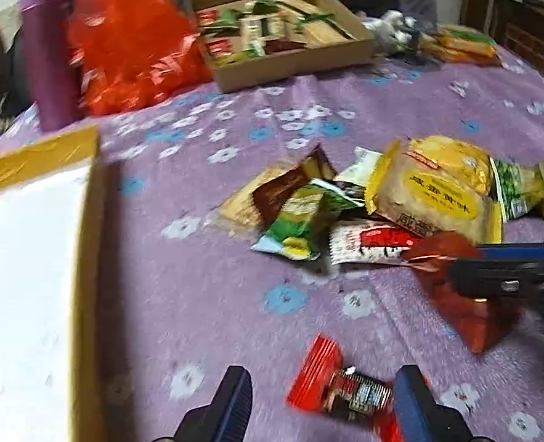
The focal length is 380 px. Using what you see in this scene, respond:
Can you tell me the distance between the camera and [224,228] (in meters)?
0.317

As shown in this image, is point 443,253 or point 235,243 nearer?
point 443,253

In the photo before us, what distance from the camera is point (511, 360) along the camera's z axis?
7.74 inches

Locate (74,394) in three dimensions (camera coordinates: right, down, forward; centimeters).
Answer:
(-11.1, 8.8, 17.1)

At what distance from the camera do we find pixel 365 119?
0.441 metres

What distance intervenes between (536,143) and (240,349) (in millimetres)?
420

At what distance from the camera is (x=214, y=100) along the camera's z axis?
495mm

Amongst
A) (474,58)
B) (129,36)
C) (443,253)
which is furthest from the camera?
(474,58)

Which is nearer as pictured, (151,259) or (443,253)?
(443,253)

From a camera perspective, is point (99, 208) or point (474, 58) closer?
point (99, 208)

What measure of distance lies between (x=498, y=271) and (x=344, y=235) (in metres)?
0.129

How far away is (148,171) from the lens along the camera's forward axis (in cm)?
39.6

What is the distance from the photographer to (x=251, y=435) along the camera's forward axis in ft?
0.608

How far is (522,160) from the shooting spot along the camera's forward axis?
360 millimetres

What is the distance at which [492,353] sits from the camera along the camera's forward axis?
8.01 inches

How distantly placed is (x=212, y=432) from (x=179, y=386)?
14.9 cm

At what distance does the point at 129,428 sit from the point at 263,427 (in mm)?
83

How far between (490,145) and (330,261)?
0.880 feet

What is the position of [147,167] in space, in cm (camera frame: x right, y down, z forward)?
(-13.7, -6.0, 40.1)

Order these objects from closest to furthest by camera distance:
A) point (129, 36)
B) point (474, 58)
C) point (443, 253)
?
point (443, 253) → point (129, 36) → point (474, 58)

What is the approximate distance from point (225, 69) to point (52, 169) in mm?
243

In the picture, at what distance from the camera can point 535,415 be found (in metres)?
0.165

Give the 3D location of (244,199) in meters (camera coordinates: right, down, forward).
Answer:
(-0.024, -0.019, 0.328)
